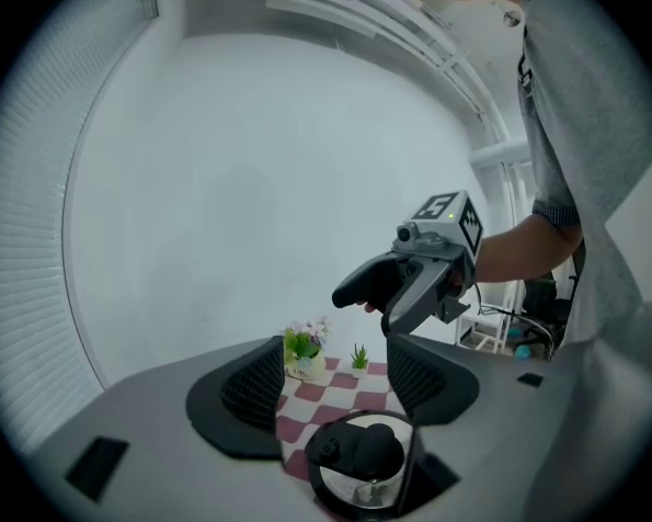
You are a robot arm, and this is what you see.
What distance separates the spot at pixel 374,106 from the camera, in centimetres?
About 78.0 cm
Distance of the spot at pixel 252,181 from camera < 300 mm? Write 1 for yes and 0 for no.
0
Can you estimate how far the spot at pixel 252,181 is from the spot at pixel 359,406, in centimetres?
About 80.1 cm
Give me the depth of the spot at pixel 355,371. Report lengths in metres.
About 0.436 m
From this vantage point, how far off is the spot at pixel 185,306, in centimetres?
About 49.4 cm
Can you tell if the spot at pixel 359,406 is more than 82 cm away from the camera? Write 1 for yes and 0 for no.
0
